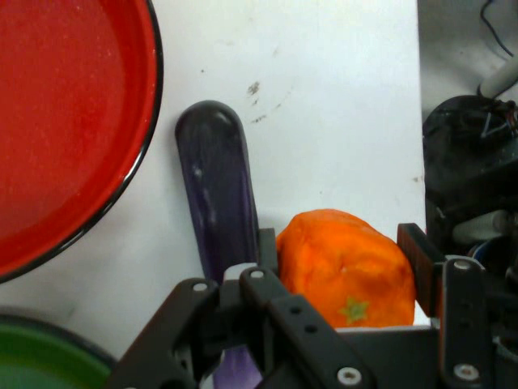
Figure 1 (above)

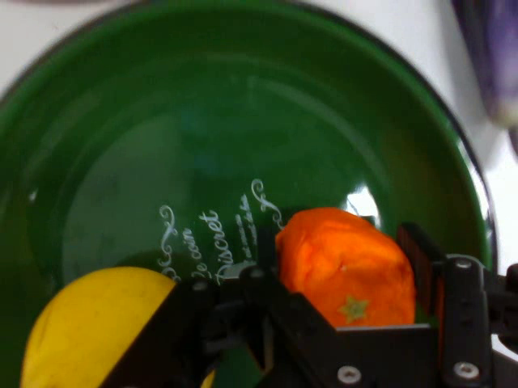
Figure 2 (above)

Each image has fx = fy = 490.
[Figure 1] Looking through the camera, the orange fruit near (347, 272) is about 167 mm away.
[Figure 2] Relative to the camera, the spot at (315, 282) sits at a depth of 169 mm.
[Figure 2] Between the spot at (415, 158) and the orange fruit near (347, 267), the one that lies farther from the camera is the spot at (415, 158).
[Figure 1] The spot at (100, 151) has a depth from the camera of 270 mm.
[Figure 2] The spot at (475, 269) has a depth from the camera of 137 mm.
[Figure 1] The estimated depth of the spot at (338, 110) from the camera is 288 mm.
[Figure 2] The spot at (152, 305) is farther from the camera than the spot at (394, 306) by 32 mm.
